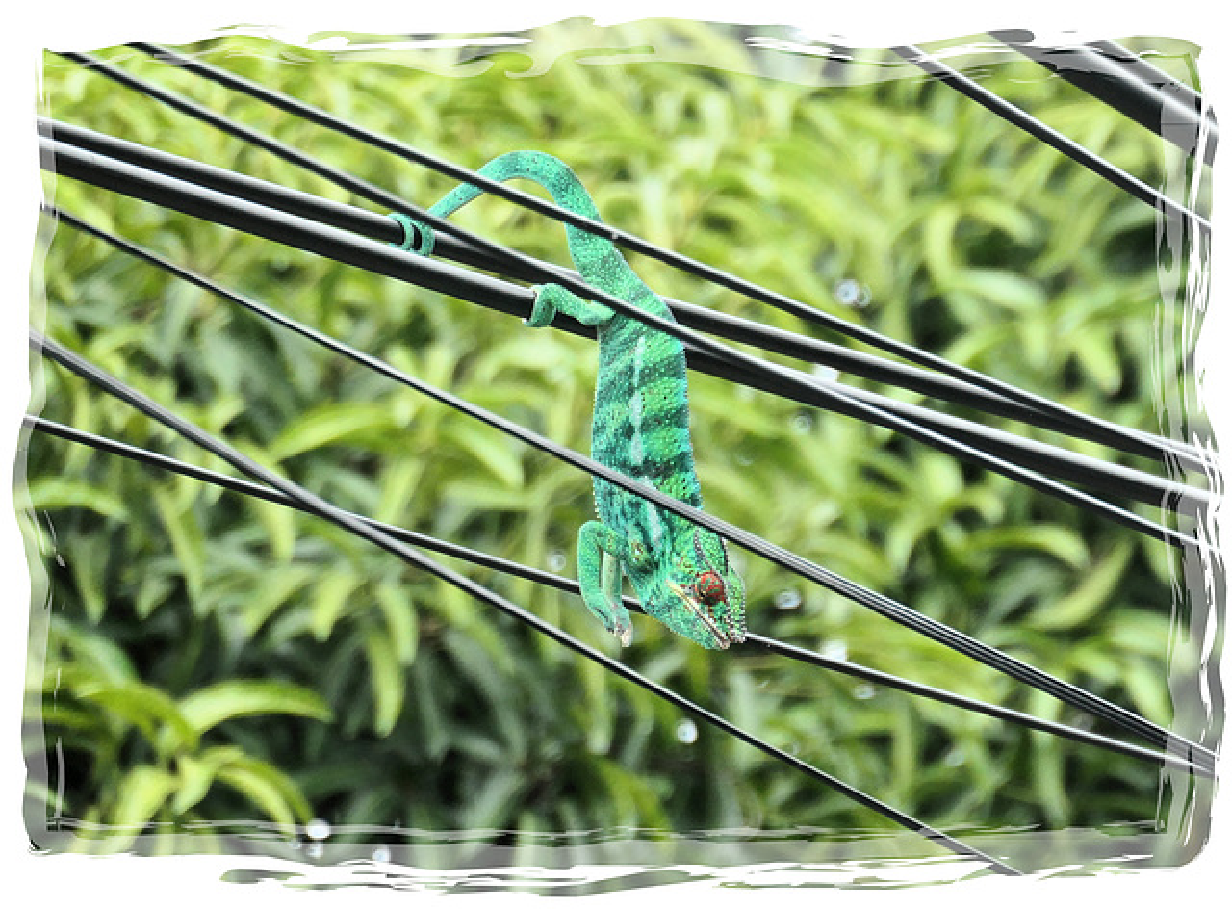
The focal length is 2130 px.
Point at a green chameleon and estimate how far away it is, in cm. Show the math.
Location: (628, 434)
Opposite edges: (532, 153), (705, 646)
Apparent size = sqrt((705 - 532)**2 + (646 - 153)**2) = 522 px
Actual size ~ 31.0 cm
Depth = focal length * actual size / apparent size = 2130 * 31.0 / 522 = 126.5 cm
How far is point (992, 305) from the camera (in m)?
1.33
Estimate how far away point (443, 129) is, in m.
1.32
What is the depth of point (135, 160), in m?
1.12
